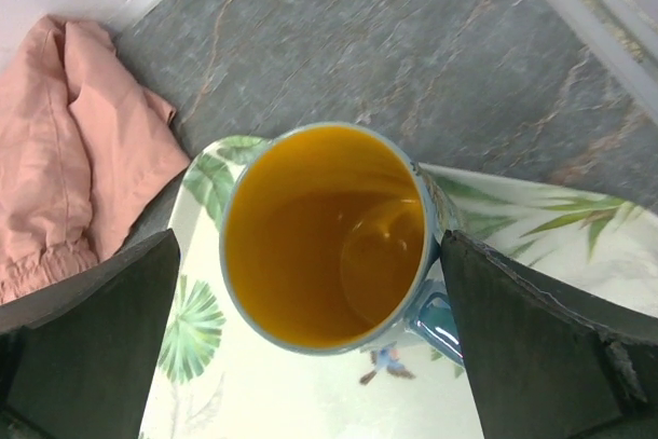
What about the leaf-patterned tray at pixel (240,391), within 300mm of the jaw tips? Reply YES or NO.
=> YES
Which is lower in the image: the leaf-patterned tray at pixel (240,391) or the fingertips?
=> the leaf-patterned tray at pixel (240,391)
